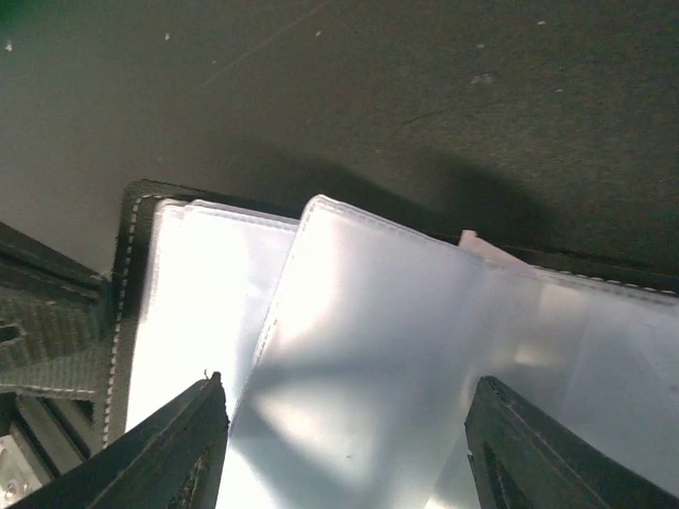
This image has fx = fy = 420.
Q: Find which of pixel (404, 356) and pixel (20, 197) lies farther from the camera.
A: pixel (20, 197)
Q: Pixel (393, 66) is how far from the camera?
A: approx. 11.5 centimetres
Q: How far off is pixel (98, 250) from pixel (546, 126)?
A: approx. 19.3 centimetres
